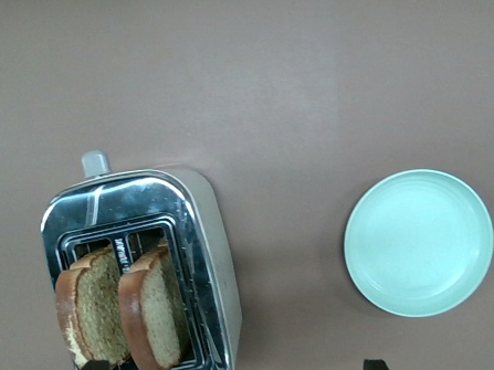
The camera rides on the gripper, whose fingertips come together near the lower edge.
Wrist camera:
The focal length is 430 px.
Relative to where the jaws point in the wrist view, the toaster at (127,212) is thirty-six millimetres up.
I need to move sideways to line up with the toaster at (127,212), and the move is one hundred seventeen millimetres left.
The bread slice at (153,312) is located two hundred thirty-seven millimetres from the end effector's fingertips.
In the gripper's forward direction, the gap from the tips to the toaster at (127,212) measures two hundred thirty-five millimetres.
